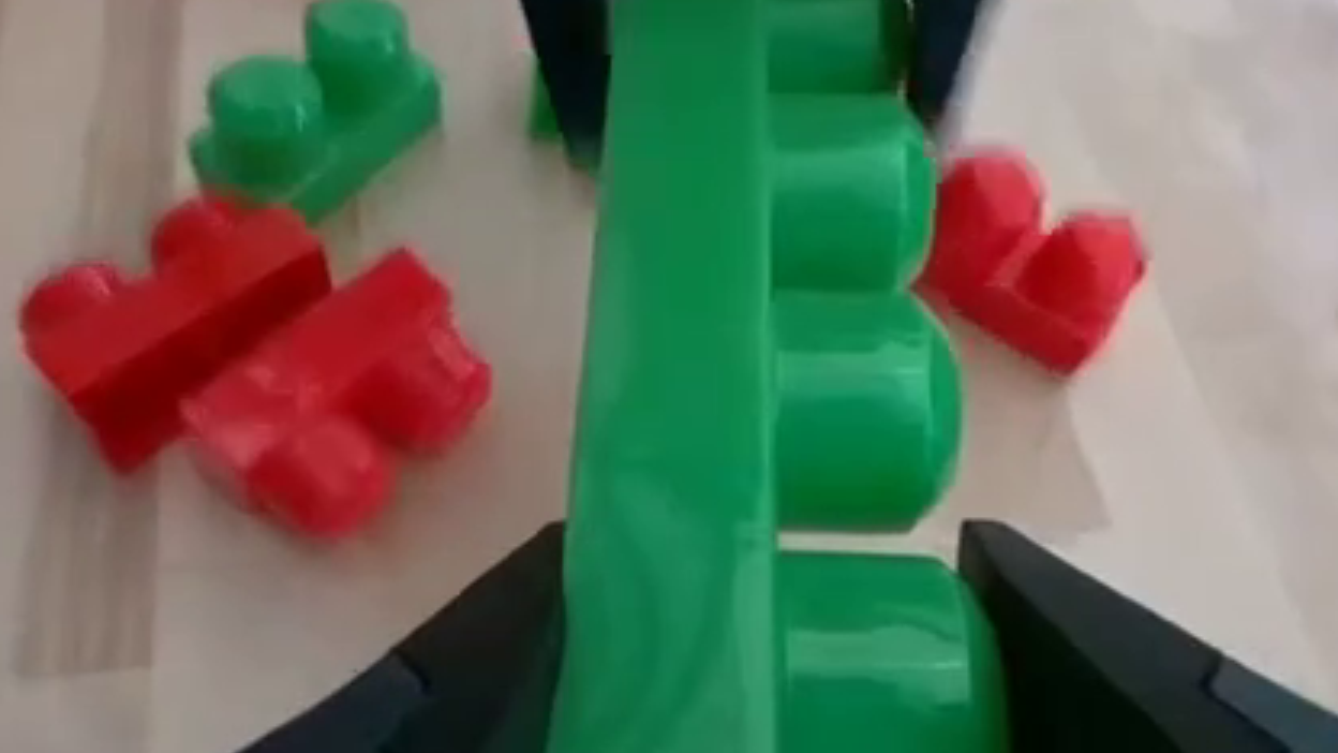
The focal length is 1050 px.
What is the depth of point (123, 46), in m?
0.295
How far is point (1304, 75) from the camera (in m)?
0.385
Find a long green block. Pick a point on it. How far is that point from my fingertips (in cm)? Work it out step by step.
Where the fingertips would meet: at (775, 562), depth ≈ 10.9 cm
Long green block: at (776, 712), depth ≈ 8.3 cm
Forward = object depth − fingertip depth = 8.3 − 10.9 = -2.6 cm
Right of the fingertips ≈ -0.2 cm
Down from the fingertips ≈ 0.8 cm
Distance = √(forward² + right² + down²) = √((-2.6)² + (-0.2)² + 0.8²) = 2.7 cm
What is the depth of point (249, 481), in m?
0.218
